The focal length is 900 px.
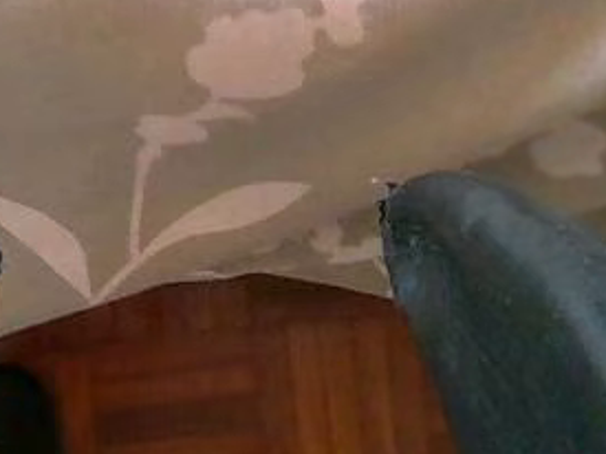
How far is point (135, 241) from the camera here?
182 millimetres

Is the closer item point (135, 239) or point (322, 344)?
point (135, 239)

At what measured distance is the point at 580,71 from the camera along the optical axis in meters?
0.155

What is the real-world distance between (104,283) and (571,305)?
0.137 metres

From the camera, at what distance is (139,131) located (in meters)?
0.156

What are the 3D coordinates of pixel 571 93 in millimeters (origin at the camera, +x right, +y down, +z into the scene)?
(44, -22, 158)

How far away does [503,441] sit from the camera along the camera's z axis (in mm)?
77

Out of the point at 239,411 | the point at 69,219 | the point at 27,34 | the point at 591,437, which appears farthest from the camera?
the point at 239,411

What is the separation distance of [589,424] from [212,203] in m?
0.119

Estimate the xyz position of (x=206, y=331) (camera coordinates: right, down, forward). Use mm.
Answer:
(-73, 78, 656)

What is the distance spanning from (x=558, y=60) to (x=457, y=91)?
0.016 m

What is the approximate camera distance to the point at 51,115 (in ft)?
0.487

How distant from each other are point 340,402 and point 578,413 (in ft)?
2.057

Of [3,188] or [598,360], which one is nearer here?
[598,360]

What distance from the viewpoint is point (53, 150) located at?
0.513ft

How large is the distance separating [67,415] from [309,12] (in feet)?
1.841

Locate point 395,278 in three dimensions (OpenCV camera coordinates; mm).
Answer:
(11, 7, 114)

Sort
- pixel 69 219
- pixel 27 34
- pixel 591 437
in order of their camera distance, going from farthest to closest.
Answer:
pixel 69 219 > pixel 27 34 > pixel 591 437

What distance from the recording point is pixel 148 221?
0.178m

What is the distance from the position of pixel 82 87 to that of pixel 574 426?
0.339ft

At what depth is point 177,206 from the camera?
0.175 m

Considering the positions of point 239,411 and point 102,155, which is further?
point 239,411

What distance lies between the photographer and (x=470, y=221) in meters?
0.086
